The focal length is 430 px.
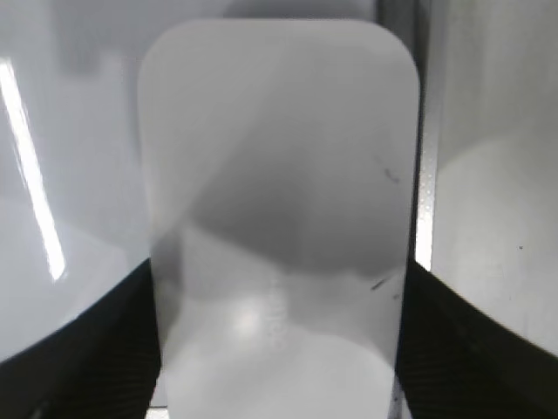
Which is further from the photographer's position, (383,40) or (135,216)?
(135,216)

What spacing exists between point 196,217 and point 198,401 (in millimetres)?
47

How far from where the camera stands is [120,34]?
12.0cm

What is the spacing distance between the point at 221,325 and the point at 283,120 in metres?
0.051

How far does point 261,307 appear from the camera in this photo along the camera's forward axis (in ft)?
0.335

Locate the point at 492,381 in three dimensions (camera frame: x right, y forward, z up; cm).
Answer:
(3.2, 6.5, -2.8)

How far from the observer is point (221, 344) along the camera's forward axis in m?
0.104

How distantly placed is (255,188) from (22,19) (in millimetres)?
84

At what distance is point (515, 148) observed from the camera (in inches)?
5.33

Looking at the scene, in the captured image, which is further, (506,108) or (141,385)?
(506,108)

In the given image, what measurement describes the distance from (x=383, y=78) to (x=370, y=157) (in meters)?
0.017

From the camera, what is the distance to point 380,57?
9.3cm

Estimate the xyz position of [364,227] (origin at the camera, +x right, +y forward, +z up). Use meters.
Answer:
(0.020, 0.100, -0.008)

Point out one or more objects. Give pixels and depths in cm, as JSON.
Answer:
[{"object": "eraser", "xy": [279, 218], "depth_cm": 9.9}]

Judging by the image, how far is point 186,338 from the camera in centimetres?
10.4

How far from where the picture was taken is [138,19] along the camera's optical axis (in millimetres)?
119

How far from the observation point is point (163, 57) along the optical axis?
0.092 metres

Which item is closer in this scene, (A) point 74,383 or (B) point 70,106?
(A) point 74,383
